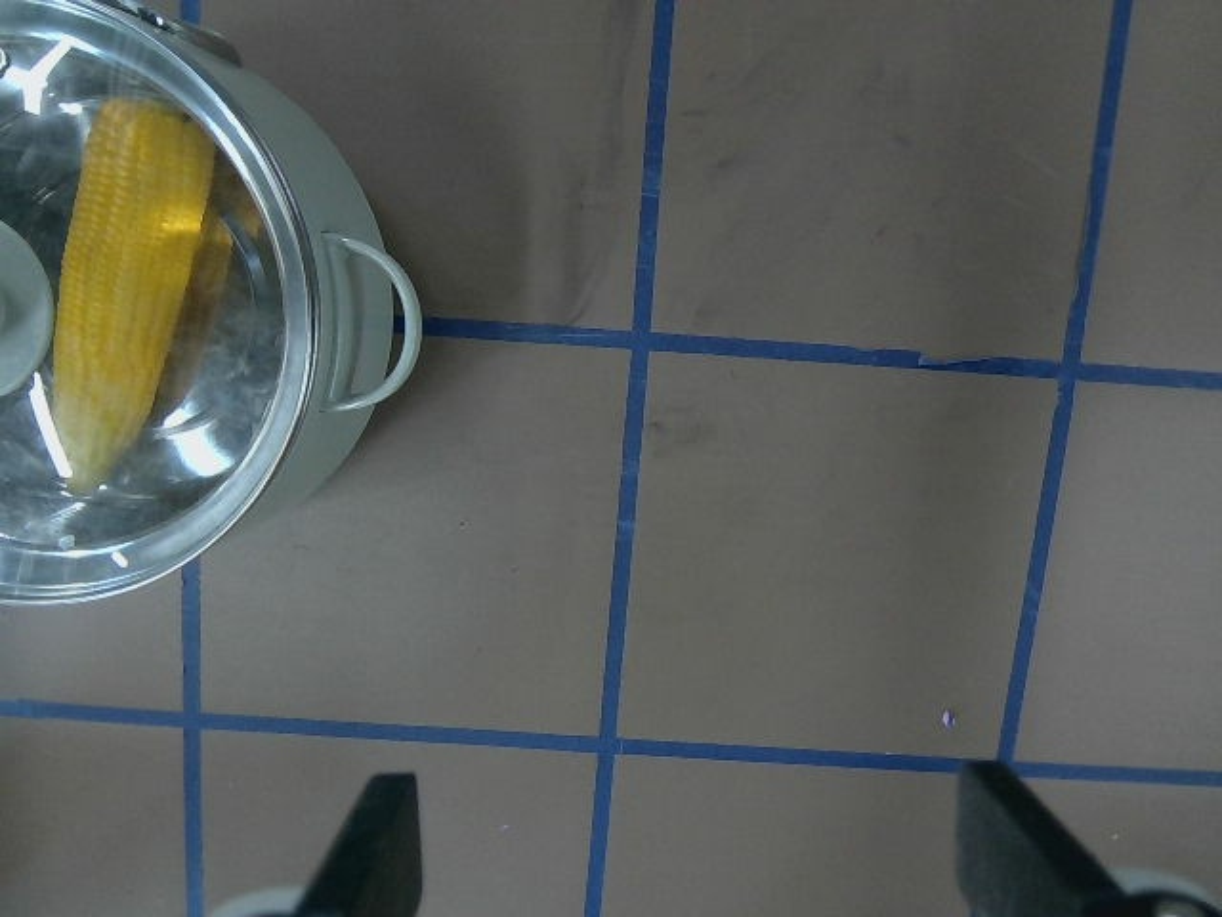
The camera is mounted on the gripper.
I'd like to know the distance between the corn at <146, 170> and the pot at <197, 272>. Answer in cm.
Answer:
~5.1 centimetres
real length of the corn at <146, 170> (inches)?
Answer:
~7.2 inches
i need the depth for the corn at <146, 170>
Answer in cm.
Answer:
~37.3 centimetres
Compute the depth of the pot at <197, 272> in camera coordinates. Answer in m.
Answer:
~0.410 metres
